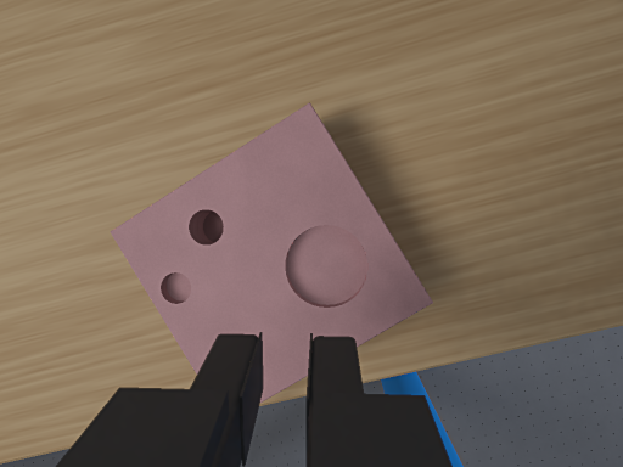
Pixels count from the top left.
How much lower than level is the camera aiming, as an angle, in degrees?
About 85°
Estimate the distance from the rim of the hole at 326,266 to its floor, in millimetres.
About 6 millimeters
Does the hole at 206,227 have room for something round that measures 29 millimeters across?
No
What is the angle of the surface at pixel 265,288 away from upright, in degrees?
About 90°
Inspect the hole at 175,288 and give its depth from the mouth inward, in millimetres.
About 6 millimeters
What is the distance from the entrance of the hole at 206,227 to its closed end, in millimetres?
About 19 millimeters
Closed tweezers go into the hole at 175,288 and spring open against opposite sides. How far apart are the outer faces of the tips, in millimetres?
About 15 millimeters
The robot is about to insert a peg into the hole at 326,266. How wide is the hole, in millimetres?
About 39 millimeters
